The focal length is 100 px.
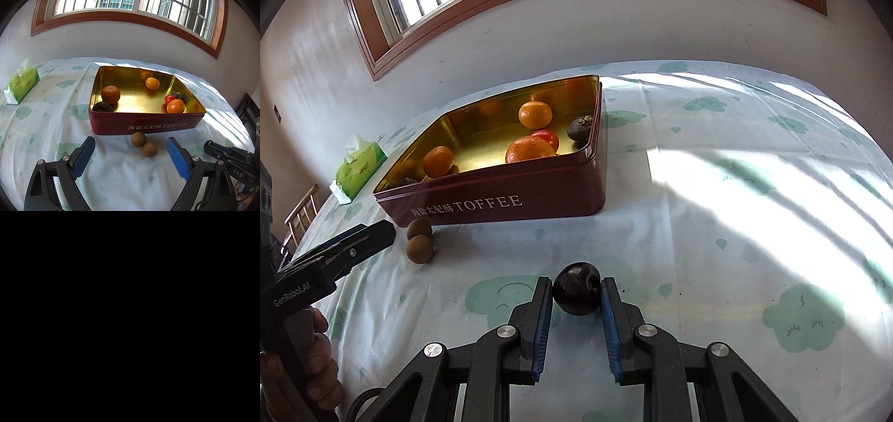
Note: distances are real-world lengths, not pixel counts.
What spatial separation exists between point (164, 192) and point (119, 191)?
0.064m

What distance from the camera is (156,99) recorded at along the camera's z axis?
25.5 centimetres

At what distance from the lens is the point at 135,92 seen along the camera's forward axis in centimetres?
26.1

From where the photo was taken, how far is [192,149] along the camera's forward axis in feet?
0.516

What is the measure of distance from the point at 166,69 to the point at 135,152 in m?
0.468

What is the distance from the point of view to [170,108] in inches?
7.90

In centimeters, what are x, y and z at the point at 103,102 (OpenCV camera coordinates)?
(-4.7, -1.3, 16.6)

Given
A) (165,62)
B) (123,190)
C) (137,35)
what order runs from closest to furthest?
(123,190) < (137,35) < (165,62)

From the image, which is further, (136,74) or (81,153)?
(136,74)

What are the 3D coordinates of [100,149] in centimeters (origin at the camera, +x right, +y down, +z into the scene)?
(-4.5, 6.0, 13.6)

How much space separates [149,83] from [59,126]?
9.33 inches

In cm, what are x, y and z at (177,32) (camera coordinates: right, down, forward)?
(30.8, -49.7, 44.4)

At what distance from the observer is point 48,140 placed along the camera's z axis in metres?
0.119

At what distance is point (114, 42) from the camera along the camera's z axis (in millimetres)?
493

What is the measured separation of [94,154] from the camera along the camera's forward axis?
128mm

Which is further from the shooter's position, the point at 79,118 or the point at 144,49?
the point at 144,49

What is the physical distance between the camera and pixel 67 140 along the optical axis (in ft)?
0.431

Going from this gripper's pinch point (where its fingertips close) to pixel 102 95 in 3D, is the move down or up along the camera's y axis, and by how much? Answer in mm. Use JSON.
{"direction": "up", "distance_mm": 64}

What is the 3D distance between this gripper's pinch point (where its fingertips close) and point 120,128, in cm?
2.4

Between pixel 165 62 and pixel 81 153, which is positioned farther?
pixel 165 62

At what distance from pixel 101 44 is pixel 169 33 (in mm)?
437

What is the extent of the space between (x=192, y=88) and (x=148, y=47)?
37.0 cm

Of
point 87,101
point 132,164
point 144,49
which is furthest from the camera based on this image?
point 144,49

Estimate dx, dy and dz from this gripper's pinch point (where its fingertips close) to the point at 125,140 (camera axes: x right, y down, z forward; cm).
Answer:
(-0.8, 1.5, 2.6)

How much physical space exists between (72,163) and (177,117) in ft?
0.516

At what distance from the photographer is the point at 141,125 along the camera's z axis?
0.151m

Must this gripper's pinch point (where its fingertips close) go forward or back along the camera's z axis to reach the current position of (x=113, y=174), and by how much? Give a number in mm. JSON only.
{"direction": "back", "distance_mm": 19}
